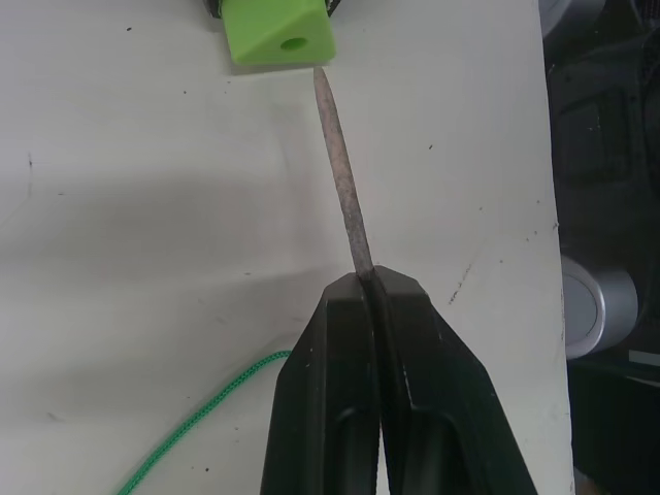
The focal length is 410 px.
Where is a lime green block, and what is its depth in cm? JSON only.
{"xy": [269, 31], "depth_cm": 10.7}
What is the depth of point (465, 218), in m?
0.147
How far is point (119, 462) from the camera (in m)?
0.114
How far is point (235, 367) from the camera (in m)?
0.123
